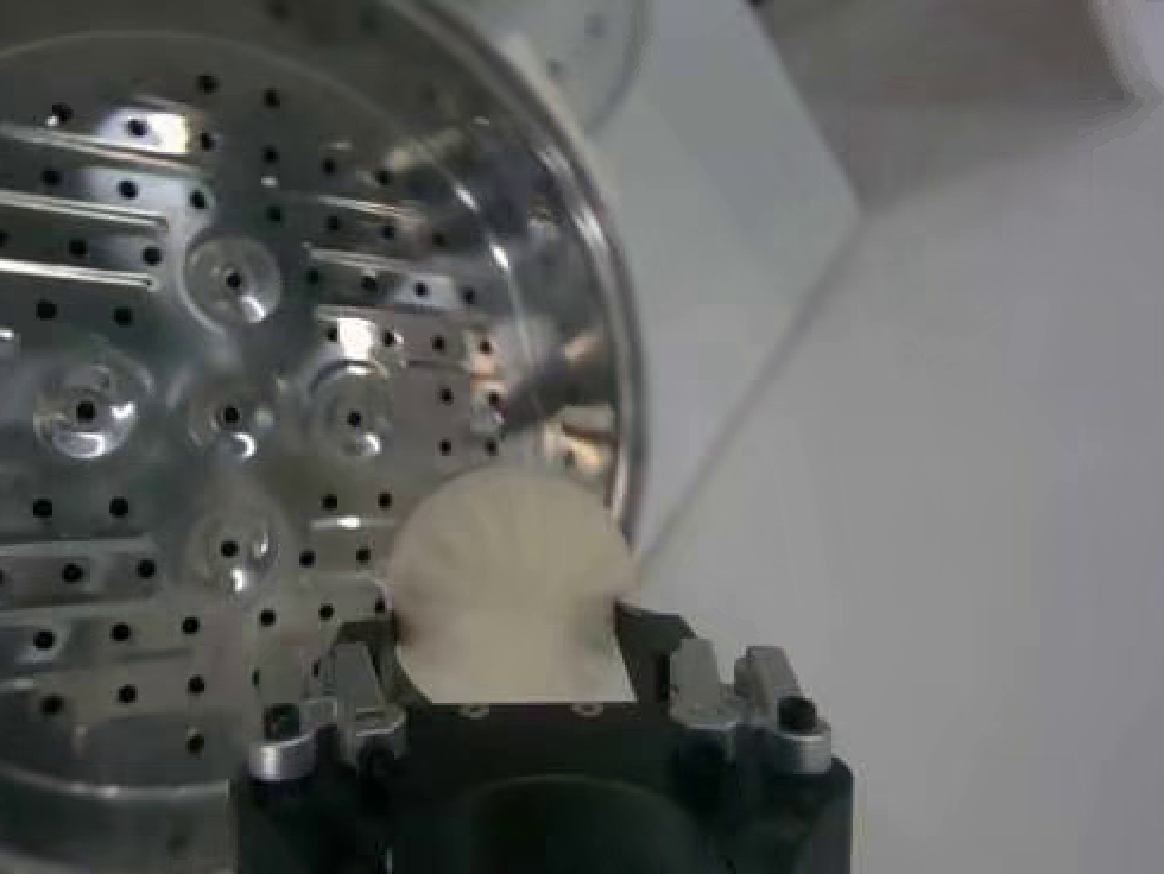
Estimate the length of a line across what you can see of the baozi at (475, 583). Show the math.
Actual size ≈ 7.4 cm
Edges: (390, 583), (633, 583)
Size in the image = 633 - 390 = 243 px
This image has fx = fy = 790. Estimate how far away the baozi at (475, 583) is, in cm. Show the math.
Distance = focal length * actual size / size in the image = 790 * 7.4 / 243 = 24.1 cm
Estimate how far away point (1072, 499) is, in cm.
42.9
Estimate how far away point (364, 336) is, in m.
0.328
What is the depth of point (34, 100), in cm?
26.7
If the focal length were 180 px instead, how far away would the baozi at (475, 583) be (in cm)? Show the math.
Distance = focal length * actual size / size in the image = 180 * 7.4 / 243 = 5.5 cm
